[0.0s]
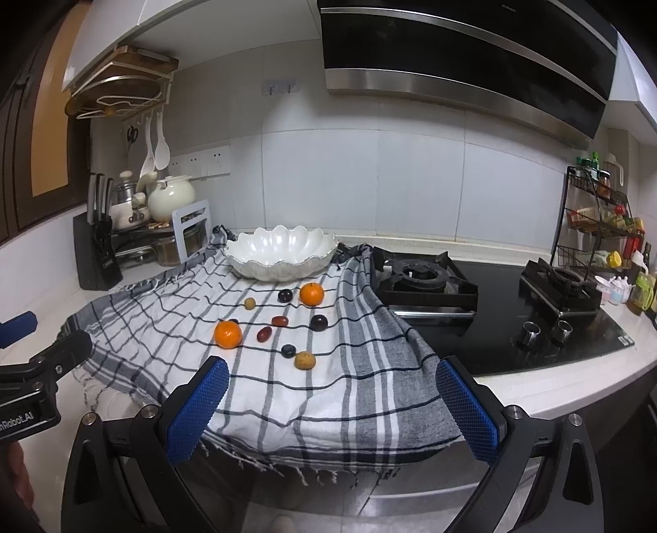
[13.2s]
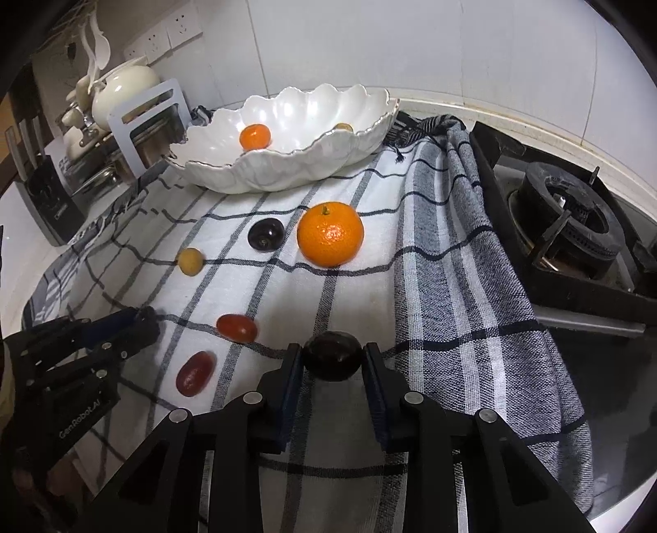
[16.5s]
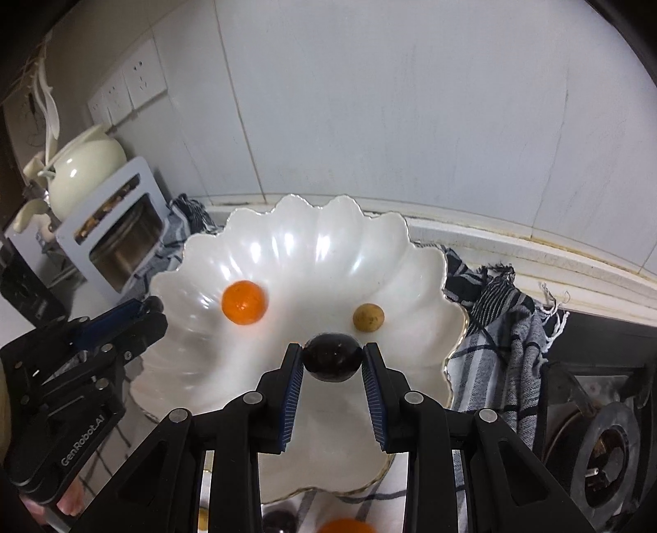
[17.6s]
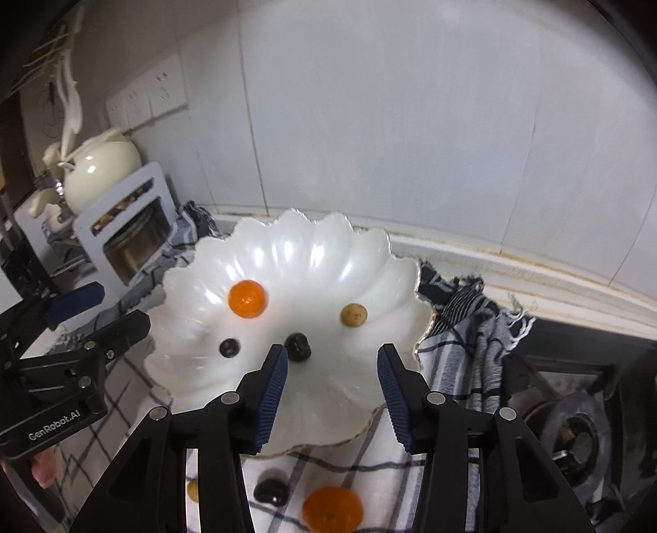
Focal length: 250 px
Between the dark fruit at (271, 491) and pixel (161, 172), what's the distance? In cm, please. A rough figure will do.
Around 45 centimetres.
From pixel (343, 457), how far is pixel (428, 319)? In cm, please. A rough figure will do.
Around 14 centimetres.
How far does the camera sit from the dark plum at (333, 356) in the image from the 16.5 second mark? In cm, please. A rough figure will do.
Around 10 centimetres.
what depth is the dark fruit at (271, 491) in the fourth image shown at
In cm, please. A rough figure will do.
Around 14 centimetres.
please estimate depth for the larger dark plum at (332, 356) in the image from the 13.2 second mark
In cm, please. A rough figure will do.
Around 10 centimetres.
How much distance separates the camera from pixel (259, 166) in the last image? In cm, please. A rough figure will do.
Around 31 centimetres.
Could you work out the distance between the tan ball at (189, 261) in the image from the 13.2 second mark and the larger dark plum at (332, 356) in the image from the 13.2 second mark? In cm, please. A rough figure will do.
Around 15 centimetres.
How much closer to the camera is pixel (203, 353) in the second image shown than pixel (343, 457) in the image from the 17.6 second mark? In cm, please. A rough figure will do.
4 centimetres.
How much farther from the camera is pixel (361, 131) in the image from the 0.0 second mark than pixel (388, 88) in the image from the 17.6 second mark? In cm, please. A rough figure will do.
40 centimetres.
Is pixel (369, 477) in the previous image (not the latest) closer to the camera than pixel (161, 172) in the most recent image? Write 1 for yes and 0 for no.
1
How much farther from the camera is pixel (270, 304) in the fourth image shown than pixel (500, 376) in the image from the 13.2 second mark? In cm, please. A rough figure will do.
19 centimetres.
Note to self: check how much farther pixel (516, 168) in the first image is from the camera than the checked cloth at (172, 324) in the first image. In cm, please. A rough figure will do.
Around 18 centimetres.
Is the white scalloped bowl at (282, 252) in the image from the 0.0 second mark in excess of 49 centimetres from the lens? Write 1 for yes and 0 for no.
1
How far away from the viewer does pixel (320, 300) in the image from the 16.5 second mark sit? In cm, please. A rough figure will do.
Around 25 centimetres.
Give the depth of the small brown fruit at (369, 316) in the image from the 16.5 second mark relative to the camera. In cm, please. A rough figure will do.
Around 21 centimetres.
